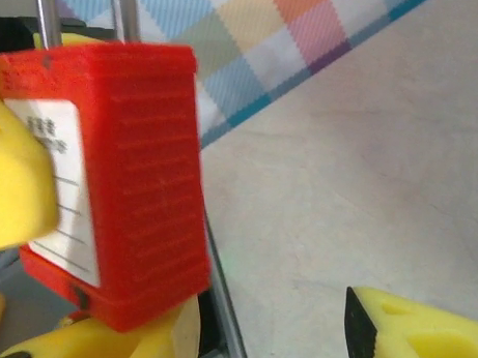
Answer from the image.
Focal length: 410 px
relative position of the white label @ (53, 120) wrt fingertips in gripper coords
In cm, please.
Answer: Left by 3.5 centimetres; up by 4.9 centimetres; back by 0.7 centimetres.
If the gripper were to line up with the padlock @ (110, 107), would it shift left or right?
Answer: Left.
How far away from the viewer does the padlock @ (110, 107) sit (cm)?
Answer: 5.8 centimetres.
